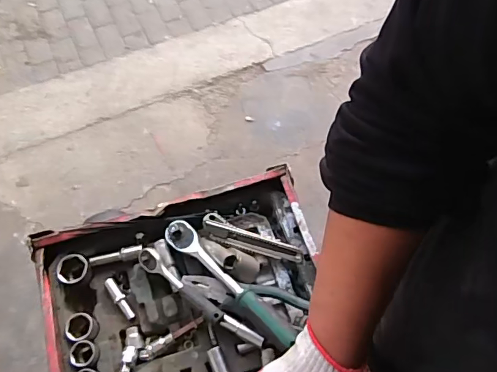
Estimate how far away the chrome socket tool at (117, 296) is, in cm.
64.1
